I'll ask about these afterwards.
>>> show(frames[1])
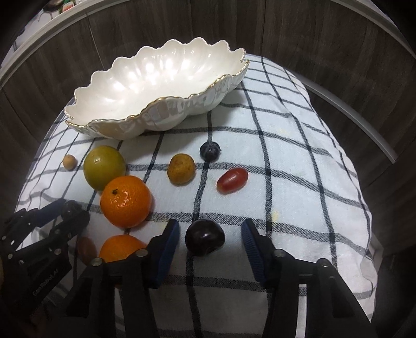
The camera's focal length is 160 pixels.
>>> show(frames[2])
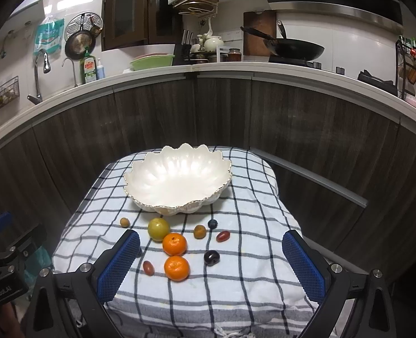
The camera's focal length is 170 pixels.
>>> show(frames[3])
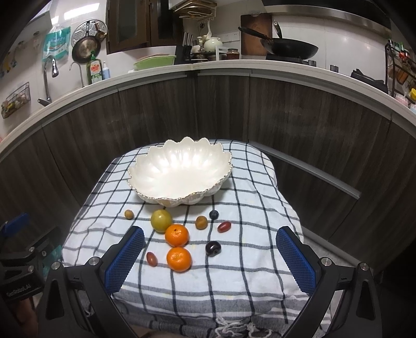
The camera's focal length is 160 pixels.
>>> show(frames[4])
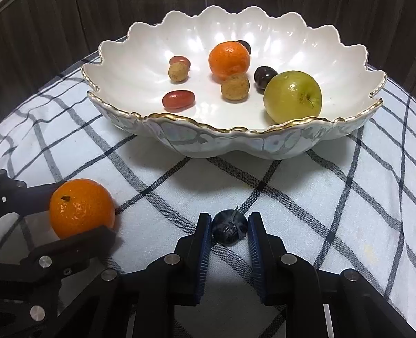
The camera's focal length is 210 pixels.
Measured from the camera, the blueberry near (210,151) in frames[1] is 0.16m away.
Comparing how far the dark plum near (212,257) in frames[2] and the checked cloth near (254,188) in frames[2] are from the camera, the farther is the checked cloth.
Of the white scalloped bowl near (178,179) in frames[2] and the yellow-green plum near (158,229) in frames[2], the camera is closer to the yellow-green plum.
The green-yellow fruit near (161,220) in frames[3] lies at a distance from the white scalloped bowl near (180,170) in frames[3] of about 0.22m.
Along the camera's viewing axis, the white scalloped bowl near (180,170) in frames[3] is 0.49m out.
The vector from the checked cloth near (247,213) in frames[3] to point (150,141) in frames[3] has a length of 0.67m.
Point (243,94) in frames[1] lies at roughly 0.22m from the camera.
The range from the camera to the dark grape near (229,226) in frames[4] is 0.12m.
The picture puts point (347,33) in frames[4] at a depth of 0.46m.
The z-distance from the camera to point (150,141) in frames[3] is 0.81m.
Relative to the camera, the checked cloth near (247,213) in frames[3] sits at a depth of 0.35m.
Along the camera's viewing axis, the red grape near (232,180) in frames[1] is 0.14m out.
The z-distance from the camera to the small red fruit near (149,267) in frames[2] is 0.26m.
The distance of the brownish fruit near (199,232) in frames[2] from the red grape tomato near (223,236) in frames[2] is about 0.05m.
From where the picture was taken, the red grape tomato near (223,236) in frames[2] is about 0.32m away.
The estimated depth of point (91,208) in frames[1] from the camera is 0.14m.
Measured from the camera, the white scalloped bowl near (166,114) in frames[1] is 0.13m away.
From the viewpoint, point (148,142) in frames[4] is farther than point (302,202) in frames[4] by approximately 0.05m.
